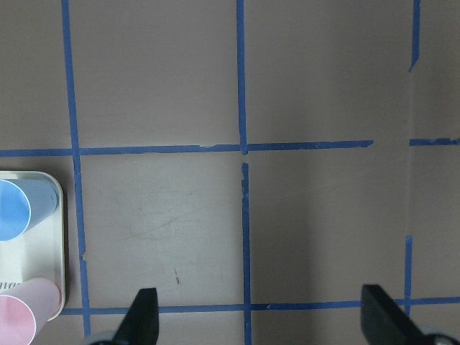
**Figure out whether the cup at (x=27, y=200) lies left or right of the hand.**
left

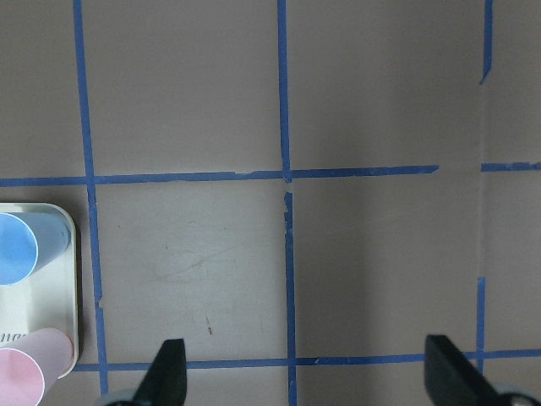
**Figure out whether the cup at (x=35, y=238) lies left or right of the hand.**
left

